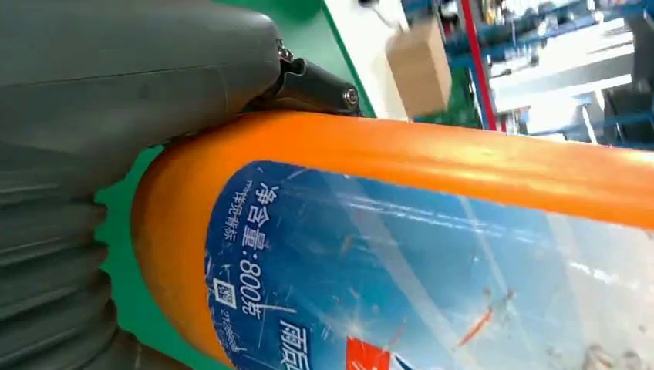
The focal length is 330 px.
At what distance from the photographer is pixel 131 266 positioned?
0.999 ft

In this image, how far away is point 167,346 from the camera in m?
0.325
